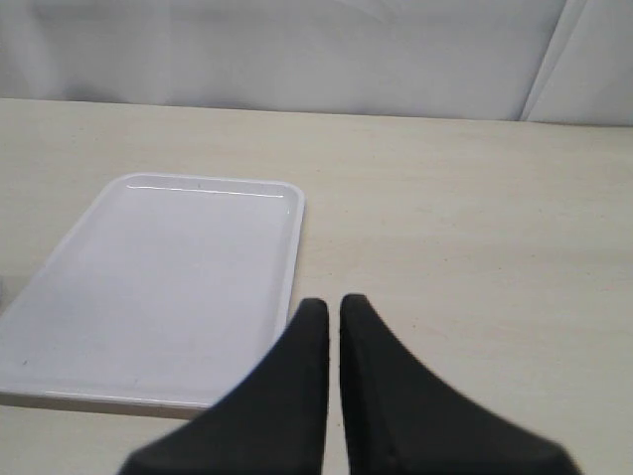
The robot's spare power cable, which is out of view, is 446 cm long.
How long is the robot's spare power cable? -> The spare power cable is 446 cm long.
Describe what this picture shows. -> A shallow white tray sits on the left side of a pale wooden table, with two dark gripper fingers in the foreground and a light-coloured backdrop behind.
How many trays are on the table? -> There is one tray on the table.
Q: distance between the tray at (148, 278) and pixel (302, 109)? Tell me briefly. -> Somewhere around 38.4 cm.
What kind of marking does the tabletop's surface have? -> Faint, pale wood grain
